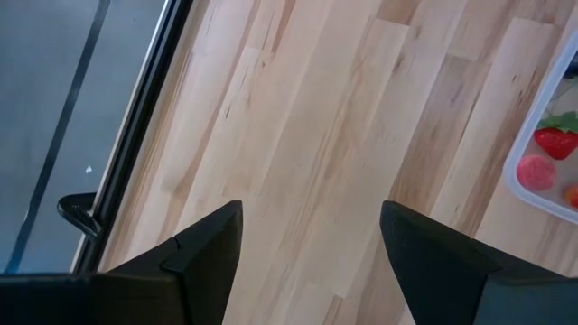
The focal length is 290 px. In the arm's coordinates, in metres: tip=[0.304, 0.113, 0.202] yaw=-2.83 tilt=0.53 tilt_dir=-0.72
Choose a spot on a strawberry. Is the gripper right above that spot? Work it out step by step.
Strawberry: pixel (556, 132)
Spot straight below the gripper: (360, 201)
Error right in the image ~ 0.165 m
Error up in the image ~ 0.058 m
Image right, in the arm's axes = (cos(yaw), sin(yaw)) = (cos(-2.83), sin(-2.83)) = (-0.952, -0.307)
Image up, in the arm's axes = (-sin(yaw), cos(yaw)) = (0.307, -0.952)
Move = error right * image right + error up * image up = 0.165 * (-0.952, -0.307) + 0.058 * (0.307, -0.952) = (-0.139, -0.106) m
New position = tip + move = (0.304, 0.113) + (-0.139, -0.106) = (0.165, 0.007) m
Distance to move = sqrt((-0.139)**2 + (-0.106)**2) = 0.175 m
Lined up (within 0.02 m)? 0.175 >= 0.02, so no
